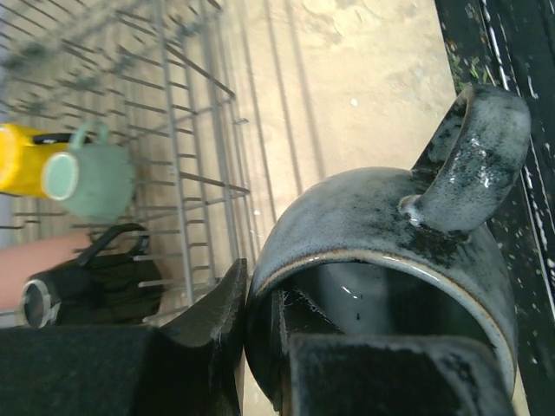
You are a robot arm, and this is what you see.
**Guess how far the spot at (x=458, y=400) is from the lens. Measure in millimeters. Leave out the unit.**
30

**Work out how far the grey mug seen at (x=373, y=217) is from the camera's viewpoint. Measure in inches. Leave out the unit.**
3.8

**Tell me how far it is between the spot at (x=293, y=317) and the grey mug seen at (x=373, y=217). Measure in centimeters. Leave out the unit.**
3.6

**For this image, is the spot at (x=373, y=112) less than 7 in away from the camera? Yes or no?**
no

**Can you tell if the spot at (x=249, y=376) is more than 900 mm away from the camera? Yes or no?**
no

